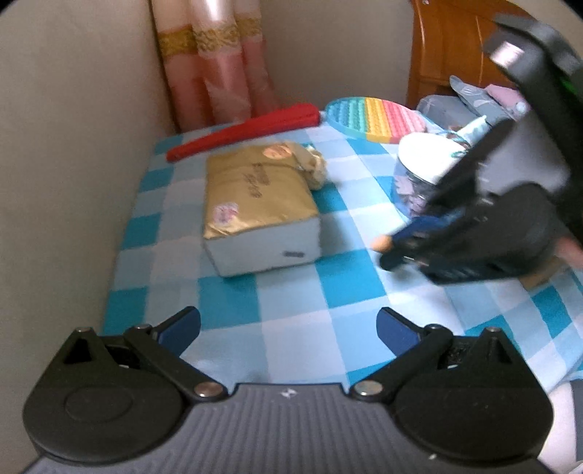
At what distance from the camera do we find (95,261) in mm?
232

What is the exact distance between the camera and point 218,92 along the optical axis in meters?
0.496

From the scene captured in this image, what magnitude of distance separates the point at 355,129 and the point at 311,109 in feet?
0.311

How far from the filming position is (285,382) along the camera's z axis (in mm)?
186

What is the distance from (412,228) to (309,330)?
11.3 centimetres

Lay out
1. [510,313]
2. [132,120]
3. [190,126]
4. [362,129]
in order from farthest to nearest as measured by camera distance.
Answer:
[190,126] → [362,129] → [132,120] → [510,313]

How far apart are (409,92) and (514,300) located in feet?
3.846

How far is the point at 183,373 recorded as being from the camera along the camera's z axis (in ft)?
0.217

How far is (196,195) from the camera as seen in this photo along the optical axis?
34.1cm

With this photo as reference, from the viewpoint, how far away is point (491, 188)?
0.371ft

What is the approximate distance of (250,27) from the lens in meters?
0.467

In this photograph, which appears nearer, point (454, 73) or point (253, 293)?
point (253, 293)

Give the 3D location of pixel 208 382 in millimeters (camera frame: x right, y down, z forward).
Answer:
(-21, 36, 63)

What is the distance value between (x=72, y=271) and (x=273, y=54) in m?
1.100

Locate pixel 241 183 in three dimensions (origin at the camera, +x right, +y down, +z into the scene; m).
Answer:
(-0.044, -0.057, 0.244)

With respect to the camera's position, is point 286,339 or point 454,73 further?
point 454,73

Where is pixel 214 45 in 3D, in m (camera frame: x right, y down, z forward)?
(-0.145, -0.387, 0.406)

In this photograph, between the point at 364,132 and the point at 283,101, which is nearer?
the point at 364,132

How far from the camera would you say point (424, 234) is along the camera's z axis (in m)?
0.156

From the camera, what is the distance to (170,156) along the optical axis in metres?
0.404

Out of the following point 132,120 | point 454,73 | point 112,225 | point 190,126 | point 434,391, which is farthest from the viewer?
point 454,73

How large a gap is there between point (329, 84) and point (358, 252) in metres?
1.088

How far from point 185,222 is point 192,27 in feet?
1.506
